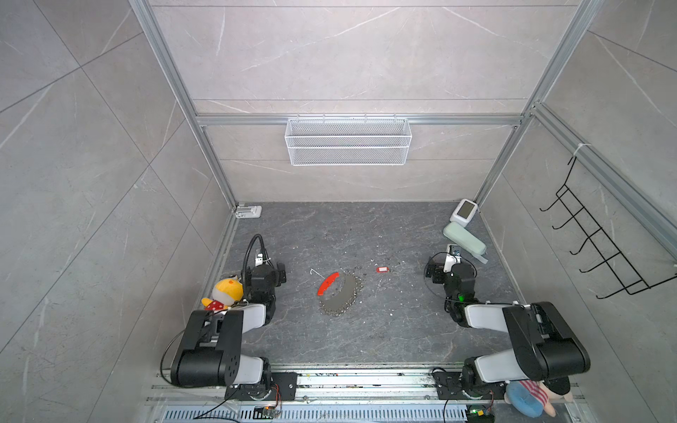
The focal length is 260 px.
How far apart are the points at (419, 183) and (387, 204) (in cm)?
17.4
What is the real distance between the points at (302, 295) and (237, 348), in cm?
46.6
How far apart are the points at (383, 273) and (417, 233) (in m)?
0.26
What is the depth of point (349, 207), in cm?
122.5
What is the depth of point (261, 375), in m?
0.65
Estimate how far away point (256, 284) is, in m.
0.71
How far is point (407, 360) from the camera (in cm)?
79.9
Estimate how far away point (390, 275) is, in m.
0.99
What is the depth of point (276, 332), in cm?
85.3
